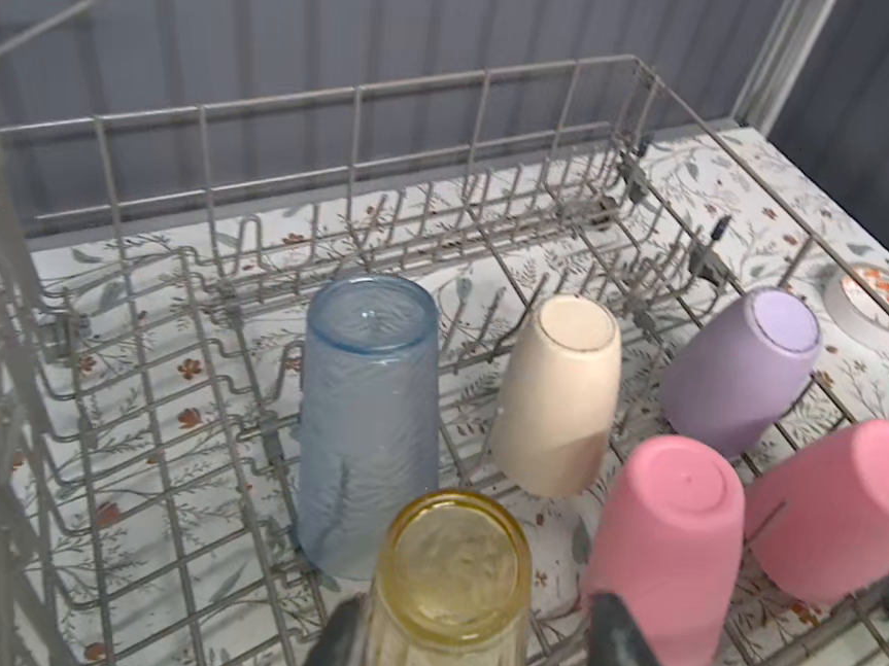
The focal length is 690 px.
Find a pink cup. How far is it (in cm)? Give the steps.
Position in the image: (671, 528)
Edges: (597, 535), (735, 575)
Span in the image = √((735 - 597)² + (575 - 535)²) = 144 px
Physical span ≈ 6.9 cm
Distance = focal length × physical span / span in the image = 690 × 6.9 / 144 = 33.1 cm
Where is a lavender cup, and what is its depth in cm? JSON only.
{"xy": [732, 382], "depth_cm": 44.1}
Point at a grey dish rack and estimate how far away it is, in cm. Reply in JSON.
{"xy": [141, 596], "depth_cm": 40.0}
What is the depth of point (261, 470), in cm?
46.2
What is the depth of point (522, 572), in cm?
26.9
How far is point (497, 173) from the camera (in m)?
0.74
